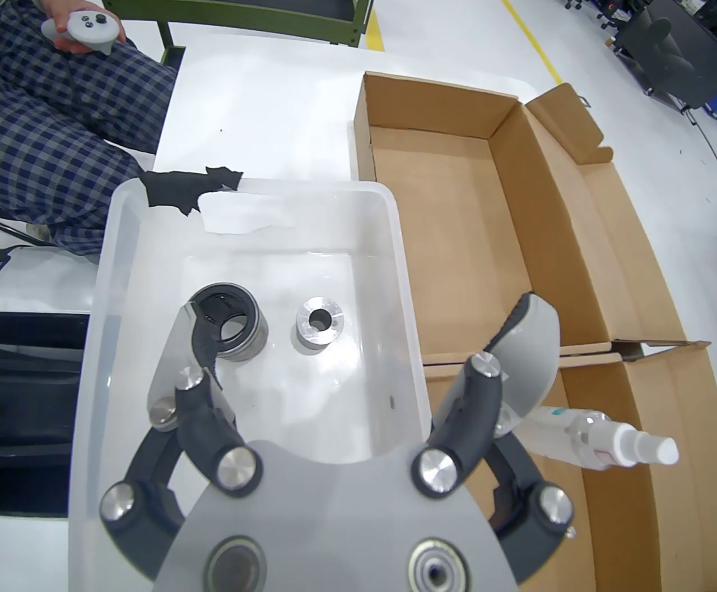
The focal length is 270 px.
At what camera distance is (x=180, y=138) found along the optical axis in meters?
0.313

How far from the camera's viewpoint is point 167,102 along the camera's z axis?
43.3cm

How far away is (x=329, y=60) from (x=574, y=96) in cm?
35.3

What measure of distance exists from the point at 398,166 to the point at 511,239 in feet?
0.570

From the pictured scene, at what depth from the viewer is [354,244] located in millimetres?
276

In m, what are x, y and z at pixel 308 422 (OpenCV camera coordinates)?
(-0.035, 0.121, 0.235)

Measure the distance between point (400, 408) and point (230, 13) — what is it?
97.2cm

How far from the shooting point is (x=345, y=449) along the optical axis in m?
0.233

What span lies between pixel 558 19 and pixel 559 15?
0.149m

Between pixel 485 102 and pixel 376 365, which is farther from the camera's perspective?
pixel 485 102

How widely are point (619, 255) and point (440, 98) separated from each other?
36.1 cm

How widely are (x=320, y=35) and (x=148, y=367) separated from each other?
0.909m

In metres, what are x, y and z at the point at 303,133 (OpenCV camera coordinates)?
(-0.058, -0.198, 0.343)

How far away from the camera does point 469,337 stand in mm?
283

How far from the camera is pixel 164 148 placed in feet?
1.002

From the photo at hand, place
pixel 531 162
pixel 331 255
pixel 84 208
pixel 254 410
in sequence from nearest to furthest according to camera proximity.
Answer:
1. pixel 254 410
2. pixel 331 255
3. pixel 531 162
4. pixel 84 208

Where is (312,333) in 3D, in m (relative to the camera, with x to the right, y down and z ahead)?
(-0.027, 0.037, 0.208)

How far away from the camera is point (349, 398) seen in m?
0.247

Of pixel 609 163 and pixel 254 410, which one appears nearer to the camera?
pixel 254 410

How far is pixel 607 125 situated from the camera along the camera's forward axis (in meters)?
1.771

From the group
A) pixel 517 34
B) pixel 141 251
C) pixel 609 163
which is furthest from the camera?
pixel 517 34

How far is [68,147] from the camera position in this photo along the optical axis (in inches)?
13.99

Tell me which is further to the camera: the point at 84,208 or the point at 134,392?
the point at 84,208
